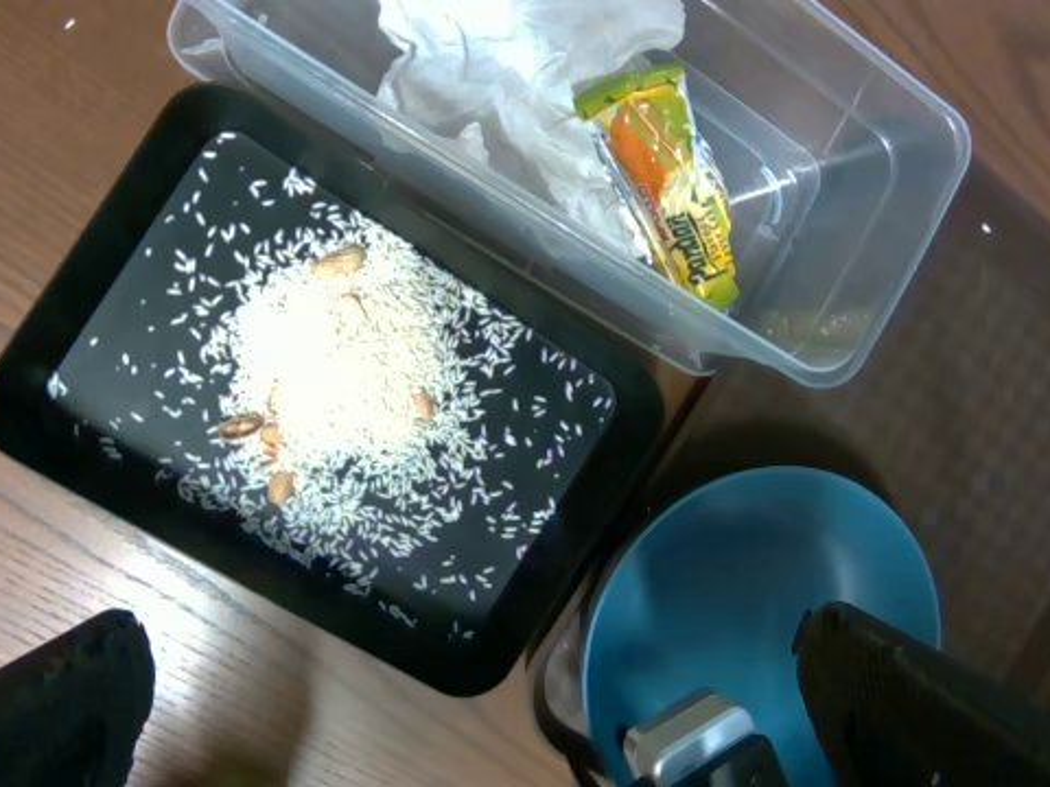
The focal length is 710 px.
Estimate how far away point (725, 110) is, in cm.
37.5
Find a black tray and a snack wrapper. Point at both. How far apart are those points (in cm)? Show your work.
Black tray: pixel (49, 436), depth: about 33.3 cm
Snack wrapper: pixel (635, 108), depth: about 32.8 cm
Gap across the image: about 31.4 cm
Depth gap = 33.3 - 32.8 = 0.5 cm
Straight-line distance = sqrt(gap across the image^2 + depth gap^2) = sqrt(31.4^2 + 0.5^2) = 31.4 cm
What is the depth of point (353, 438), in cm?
36.0
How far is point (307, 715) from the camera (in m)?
0.371
